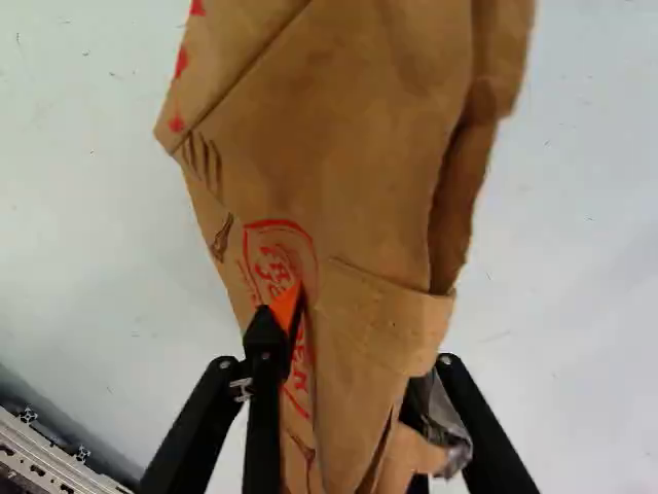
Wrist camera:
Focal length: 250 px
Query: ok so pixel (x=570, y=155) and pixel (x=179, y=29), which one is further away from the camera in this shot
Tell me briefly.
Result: Pixel (x=570, y=155), it's more distant.
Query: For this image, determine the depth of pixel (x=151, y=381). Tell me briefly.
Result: Somewhere near 39.1cm.
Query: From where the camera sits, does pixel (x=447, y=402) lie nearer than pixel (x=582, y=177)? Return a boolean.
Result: true
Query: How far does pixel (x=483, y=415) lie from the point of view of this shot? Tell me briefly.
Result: It's about 9.8cm away.
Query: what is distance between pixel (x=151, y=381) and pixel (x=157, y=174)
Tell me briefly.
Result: About 32.3cm.
